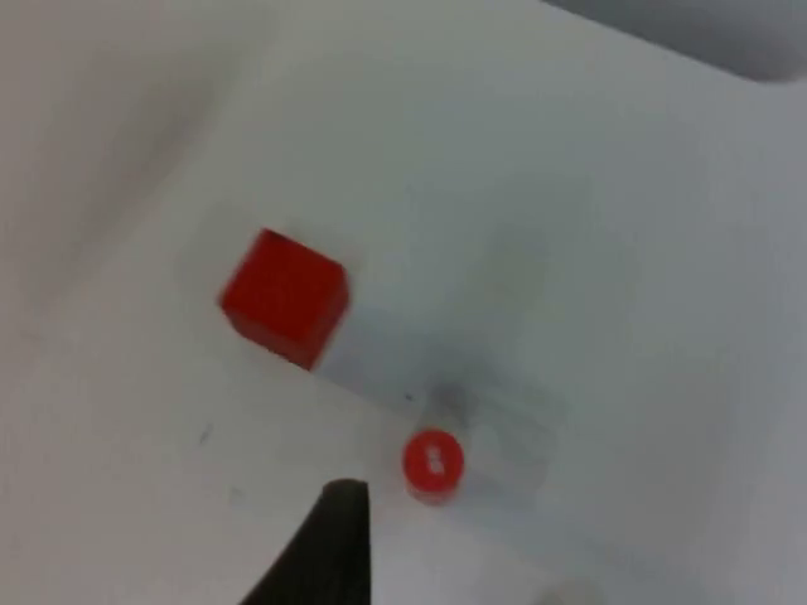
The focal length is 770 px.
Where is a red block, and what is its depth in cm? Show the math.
Pixel: (284, 299)
Edge pixels: (236, 271), (337, 324)
Apparent span = √((337 - 236)² + (324 - 271)²) = 114 px
Real span ≈ 6.2 cm
Distance from the camera = focal length × real span / apparent span = 770 × 6.2 / 114 = 41.9 cm
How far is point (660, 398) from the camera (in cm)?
42.2
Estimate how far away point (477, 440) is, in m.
0.415
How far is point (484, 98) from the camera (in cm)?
49.0
